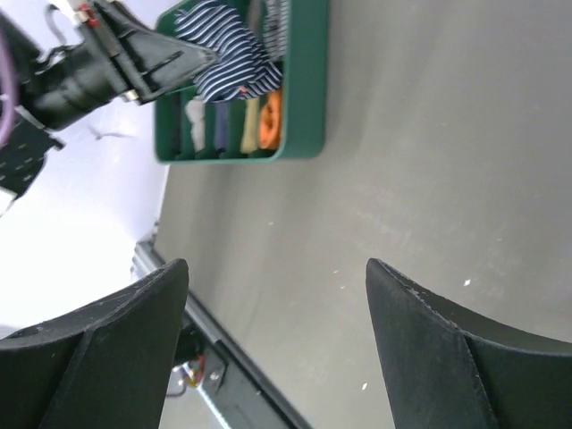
[request] Is the green tray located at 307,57 at a distance of less than 70 centimeters from the tips of the gripper fingers?
[reply] yes
[request] how far ahead of the gripper tips is the cloth located at 243,75 along its axis
Use centimeters.
[reply] 26.0
[request] Gripper pointing at the cloth located at 243,75 with under 3 centimeters of offset from its axis?
[reply] no
